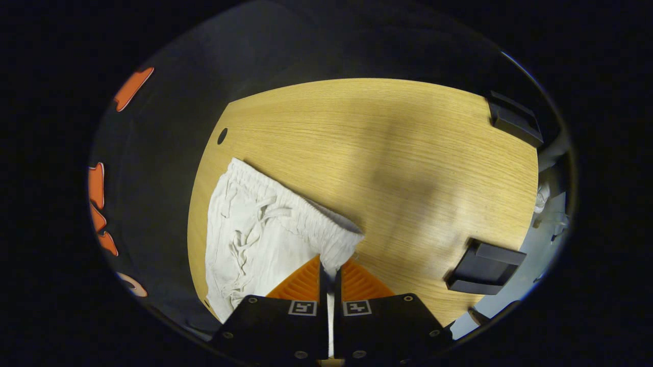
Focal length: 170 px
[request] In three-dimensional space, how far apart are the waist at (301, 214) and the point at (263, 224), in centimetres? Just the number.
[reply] 6.9
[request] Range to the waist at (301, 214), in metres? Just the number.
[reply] 0.166
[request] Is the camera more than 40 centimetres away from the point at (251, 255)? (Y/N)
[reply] N.
